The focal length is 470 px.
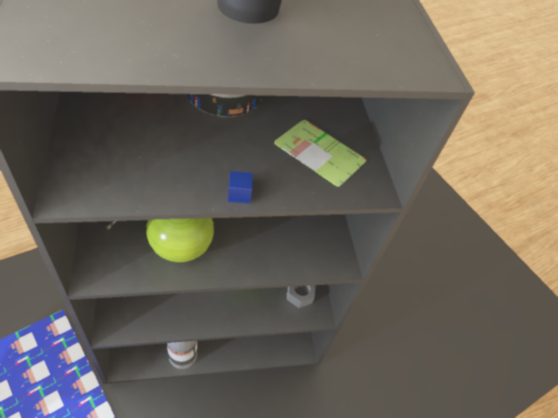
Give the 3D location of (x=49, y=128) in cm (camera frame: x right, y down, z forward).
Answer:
(-22.4, -7.9, 45.9)

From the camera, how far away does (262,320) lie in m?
0.68

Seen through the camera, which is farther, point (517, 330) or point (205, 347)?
point (517, 330)

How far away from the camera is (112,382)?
74.0 centimetres

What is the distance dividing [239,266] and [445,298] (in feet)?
1.73

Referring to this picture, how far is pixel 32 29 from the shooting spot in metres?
0.33

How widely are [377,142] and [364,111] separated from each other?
0.172 ft

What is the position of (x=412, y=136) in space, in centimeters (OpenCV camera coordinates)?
(12.6, -6.8, 44.3)

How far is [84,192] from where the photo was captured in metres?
0.43

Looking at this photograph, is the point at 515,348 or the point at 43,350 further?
the point at 515,348

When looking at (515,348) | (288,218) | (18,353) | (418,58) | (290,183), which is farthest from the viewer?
(515,348)

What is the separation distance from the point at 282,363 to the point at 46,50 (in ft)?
2.03

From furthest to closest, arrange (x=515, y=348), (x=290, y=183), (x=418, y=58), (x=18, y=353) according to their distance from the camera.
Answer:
1. (x=515, y=348)
2. (x=18, y=353)
3. (x=290, y=183)
4. (x=418, y=58)

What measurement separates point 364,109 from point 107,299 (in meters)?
0.44

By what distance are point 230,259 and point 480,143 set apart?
2153 millimetres

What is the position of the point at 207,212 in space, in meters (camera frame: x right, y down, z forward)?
(-0.066, 0.004, 0.431)

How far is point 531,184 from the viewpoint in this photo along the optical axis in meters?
2.25

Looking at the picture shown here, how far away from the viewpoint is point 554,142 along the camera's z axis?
2.48 m

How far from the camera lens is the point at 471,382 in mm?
823

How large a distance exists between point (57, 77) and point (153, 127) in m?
0.19

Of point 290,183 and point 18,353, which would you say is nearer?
point 290,183

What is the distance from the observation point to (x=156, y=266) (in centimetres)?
55.1

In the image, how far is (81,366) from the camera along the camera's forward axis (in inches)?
29.17
